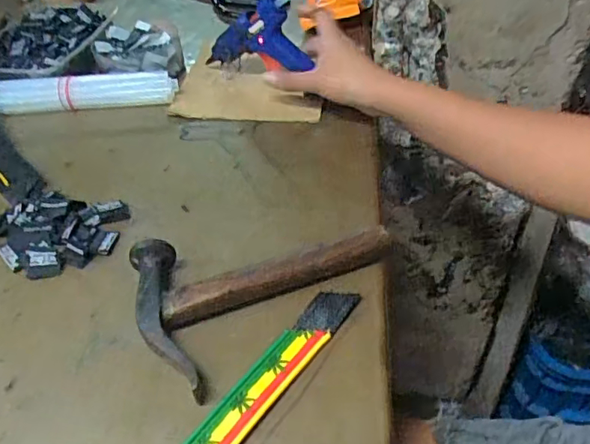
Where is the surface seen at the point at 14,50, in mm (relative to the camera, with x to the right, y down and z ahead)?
(-335, -204, 634)

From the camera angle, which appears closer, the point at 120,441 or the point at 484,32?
the point at 120,441

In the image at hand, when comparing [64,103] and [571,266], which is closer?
[64,103]

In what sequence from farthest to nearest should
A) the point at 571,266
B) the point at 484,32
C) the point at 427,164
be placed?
the point at 571,266 > the point at 427,164 > the point at 484,32

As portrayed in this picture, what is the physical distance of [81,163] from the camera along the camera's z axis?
20.20 inches

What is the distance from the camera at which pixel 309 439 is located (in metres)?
0.312

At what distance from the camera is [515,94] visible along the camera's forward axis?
0.554 meters

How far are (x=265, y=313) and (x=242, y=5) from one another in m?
0.549

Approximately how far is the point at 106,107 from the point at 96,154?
0.082 meters

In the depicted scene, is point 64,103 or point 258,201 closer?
point 258,201

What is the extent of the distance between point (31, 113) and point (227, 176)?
254 millimetres

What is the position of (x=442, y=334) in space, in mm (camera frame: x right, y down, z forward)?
(247, 188, 886)

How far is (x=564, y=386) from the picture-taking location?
2.569ft

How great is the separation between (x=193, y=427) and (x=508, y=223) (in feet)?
1.718

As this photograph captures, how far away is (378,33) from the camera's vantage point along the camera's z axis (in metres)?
0.615

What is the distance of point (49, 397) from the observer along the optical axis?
340 mm

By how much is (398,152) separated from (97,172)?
1.135ft

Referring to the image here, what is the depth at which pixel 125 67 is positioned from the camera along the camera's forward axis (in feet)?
1.935

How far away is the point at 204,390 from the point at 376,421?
10.8cm

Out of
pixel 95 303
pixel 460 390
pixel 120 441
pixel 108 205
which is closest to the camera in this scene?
pixel 120 441

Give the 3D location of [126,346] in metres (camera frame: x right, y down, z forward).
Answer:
(-0.117, 0.086, 0.372)

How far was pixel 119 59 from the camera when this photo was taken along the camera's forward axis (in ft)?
1.969

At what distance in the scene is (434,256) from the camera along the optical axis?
75.1 centimetres
